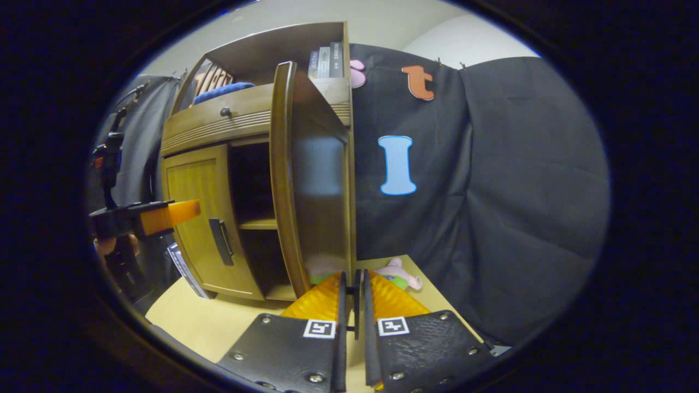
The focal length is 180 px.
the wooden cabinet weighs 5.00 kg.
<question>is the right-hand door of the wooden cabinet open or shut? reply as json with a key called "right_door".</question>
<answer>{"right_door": "open"}</answer>
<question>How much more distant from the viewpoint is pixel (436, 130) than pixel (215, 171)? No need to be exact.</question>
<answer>Around 46 centimetres, I think.</answer>
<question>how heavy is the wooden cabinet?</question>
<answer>5.00 kg</answer>
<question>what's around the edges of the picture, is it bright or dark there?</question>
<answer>dark, nearly black</answer>
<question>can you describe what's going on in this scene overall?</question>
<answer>a gripper with black and orange fingers is reaching toward a wooden cabinet on a light wooden surface. black fabric hangs behind it with a few colorful letter shapes on it, and part of another robot arm shows on the left.</answer>
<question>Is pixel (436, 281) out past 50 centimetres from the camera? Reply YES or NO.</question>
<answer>YES</answer>
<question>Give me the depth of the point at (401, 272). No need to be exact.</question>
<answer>It's roughly 55 centimetres from the lens.</answer>
